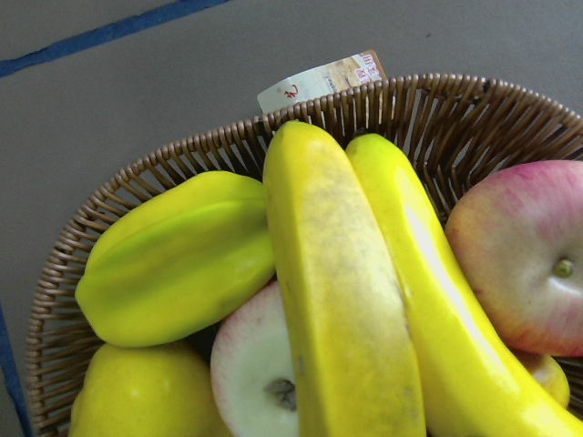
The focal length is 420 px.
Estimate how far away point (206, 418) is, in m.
0.183
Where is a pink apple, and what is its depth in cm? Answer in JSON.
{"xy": [515, 228], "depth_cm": 15.8}
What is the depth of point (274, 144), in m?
0.179
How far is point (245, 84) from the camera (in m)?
0.246
